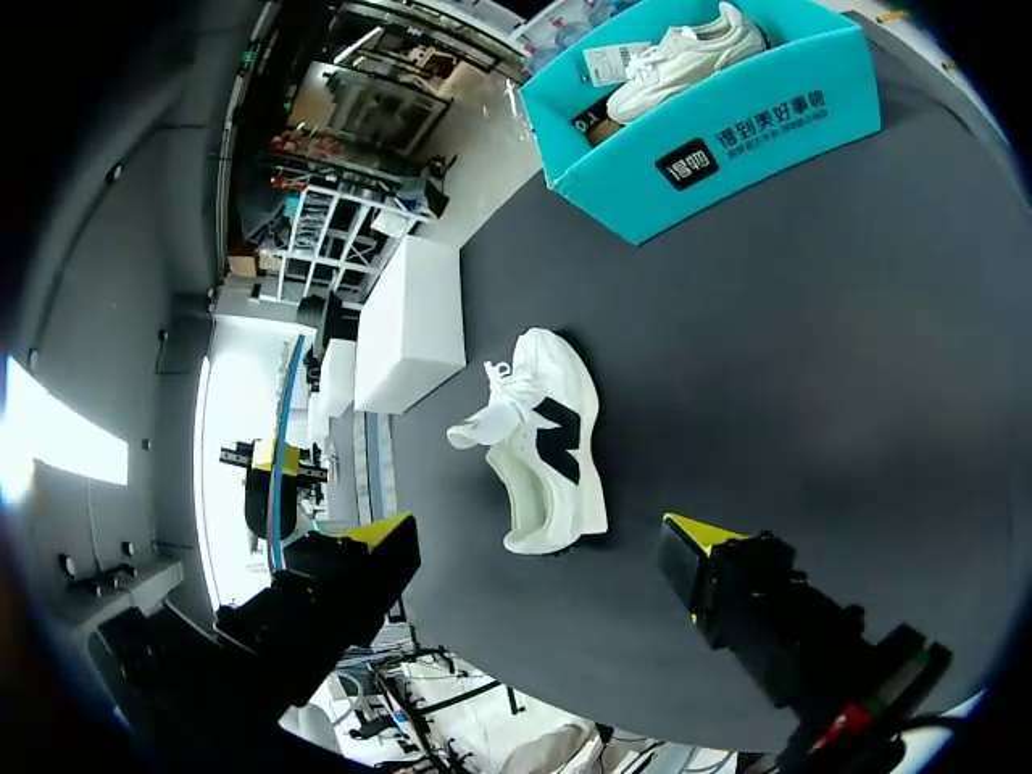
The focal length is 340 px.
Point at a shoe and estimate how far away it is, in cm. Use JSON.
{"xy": [536, 423], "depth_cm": 38.5}
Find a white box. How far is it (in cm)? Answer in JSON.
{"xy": [410, 323], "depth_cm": 59.2}
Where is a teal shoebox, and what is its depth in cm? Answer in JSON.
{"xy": [621, 176], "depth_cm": 27.6}
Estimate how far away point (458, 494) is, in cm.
65.6
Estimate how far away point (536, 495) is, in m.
0.381
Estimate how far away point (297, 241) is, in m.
2.790
